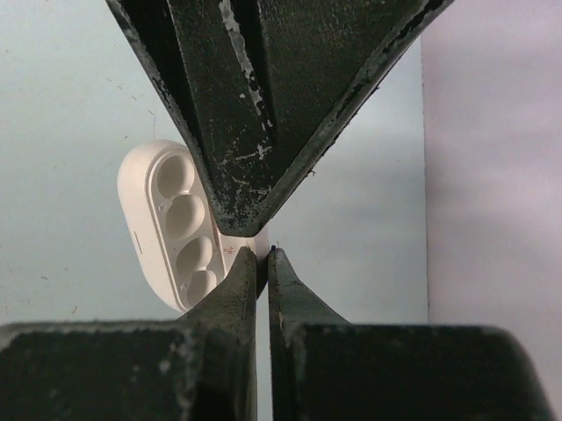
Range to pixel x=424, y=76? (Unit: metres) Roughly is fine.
~0.57 m.

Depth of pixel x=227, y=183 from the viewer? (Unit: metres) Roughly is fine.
~0.10 m.

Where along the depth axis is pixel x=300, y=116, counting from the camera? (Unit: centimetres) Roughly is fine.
~8 cm.

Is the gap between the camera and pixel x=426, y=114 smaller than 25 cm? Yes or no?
No.

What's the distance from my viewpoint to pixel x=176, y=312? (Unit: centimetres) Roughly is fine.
~36 cm.

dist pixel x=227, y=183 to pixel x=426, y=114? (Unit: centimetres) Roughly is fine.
~54 cm.

